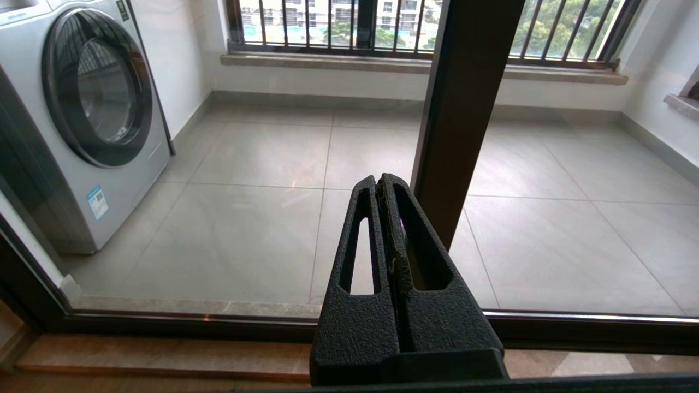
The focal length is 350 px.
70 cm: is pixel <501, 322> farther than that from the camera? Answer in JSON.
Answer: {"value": true}
